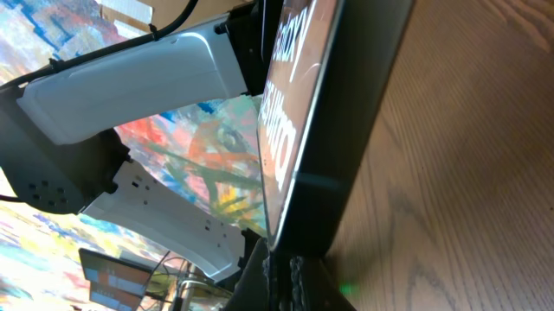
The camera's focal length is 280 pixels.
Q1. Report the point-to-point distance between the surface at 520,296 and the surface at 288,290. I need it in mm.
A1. 258

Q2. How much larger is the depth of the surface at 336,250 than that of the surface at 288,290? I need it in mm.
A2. 396

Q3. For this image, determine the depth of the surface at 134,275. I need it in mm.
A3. 1652

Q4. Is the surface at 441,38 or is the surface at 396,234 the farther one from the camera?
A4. surface at 441,38

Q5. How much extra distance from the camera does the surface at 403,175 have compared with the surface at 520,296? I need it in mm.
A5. 161

